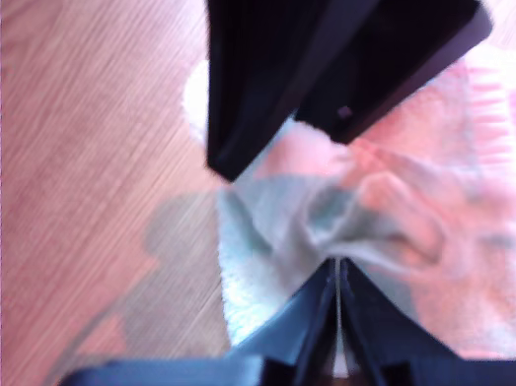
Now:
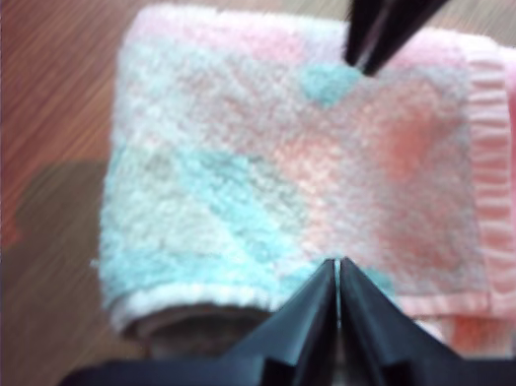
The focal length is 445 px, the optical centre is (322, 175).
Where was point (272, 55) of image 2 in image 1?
hidden
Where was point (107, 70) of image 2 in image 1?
[176, 117]
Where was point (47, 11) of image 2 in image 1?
[128, 76]
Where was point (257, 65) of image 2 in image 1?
hidden
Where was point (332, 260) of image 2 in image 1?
moved
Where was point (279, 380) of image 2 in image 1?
on the gripper
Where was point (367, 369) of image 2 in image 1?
on the gripper
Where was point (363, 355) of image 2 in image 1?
on the gripper
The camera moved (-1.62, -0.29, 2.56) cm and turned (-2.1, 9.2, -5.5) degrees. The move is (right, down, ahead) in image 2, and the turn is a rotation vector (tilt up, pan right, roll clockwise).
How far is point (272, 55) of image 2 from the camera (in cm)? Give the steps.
In image 1: hidden, so can't triangulate
Estimated depth ≈ 13.9 cm
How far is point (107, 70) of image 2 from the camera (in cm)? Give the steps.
In image 1: (176, 117)
Lens distortion: small
Without the rotation = (176, 117) rotated by (2.1, -9.2, 5.5) degrees = (98, 77)
Shift in x = 98 - 107 = -9 px, too small to triangulate
Estimated depth ≈ 16.7 cm
